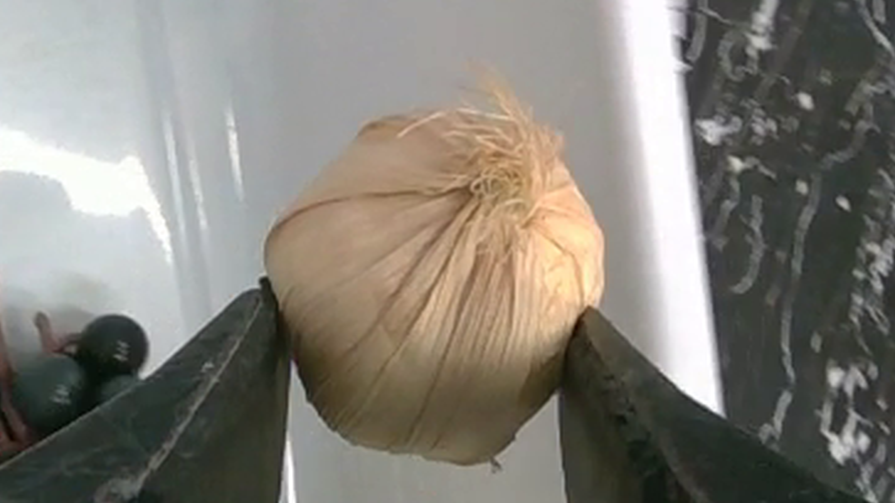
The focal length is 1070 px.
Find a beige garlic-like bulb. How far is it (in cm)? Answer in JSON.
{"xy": [437, 237], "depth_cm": 13.2}
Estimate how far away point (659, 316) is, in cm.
20.8
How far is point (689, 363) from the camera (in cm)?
21.0
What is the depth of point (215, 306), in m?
0.307
